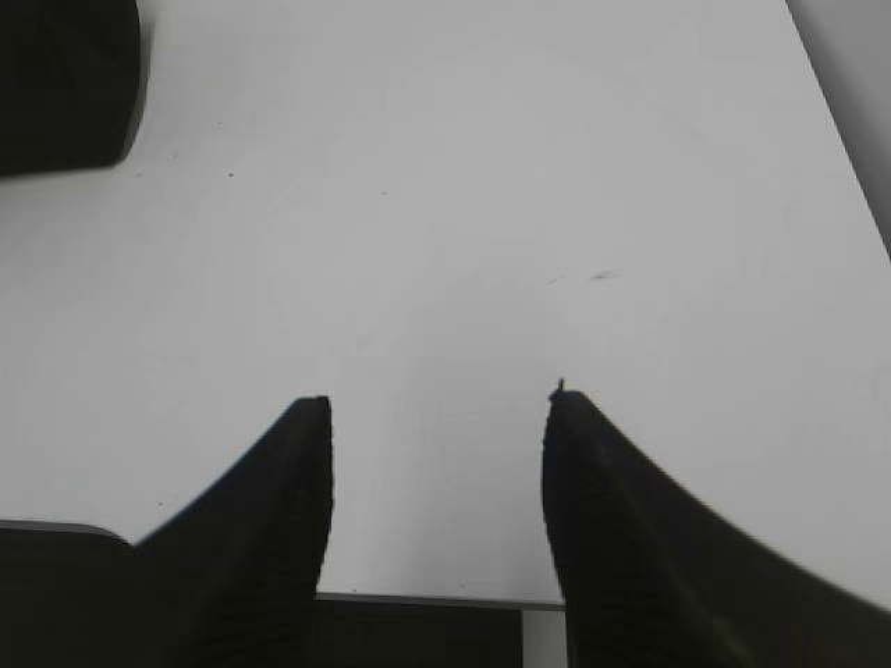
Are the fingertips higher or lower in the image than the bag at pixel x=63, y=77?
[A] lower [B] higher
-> A
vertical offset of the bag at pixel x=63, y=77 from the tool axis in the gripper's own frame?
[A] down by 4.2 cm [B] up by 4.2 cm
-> B
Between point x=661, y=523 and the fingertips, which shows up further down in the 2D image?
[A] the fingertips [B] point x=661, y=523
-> B
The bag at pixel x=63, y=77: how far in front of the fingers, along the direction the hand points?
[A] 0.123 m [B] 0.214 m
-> B
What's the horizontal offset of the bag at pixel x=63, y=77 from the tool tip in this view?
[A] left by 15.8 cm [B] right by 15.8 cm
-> A
